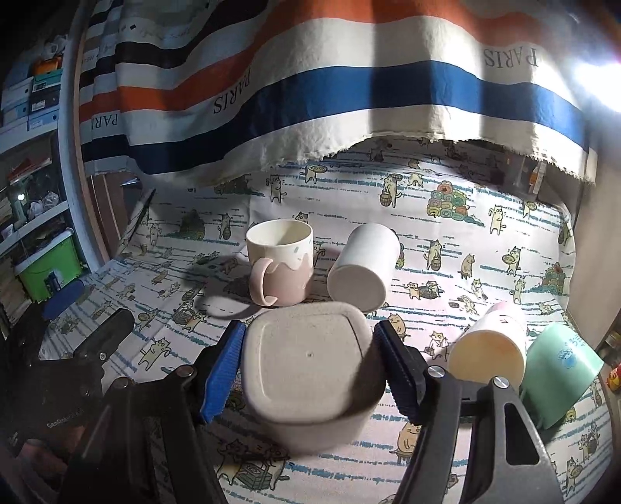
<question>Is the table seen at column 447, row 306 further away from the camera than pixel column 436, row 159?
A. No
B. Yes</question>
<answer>A</answer>
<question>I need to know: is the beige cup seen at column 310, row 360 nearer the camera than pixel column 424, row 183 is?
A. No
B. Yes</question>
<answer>B</answer>
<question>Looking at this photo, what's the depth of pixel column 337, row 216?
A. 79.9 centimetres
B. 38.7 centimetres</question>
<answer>B</answer>
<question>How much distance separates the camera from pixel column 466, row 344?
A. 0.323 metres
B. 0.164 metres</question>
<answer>B</answer>
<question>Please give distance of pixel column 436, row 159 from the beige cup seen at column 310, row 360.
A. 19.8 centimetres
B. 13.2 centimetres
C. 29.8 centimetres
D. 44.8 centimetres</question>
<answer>D</answer>
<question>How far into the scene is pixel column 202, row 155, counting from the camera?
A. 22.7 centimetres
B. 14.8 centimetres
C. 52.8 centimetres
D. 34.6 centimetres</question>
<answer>D</answer>
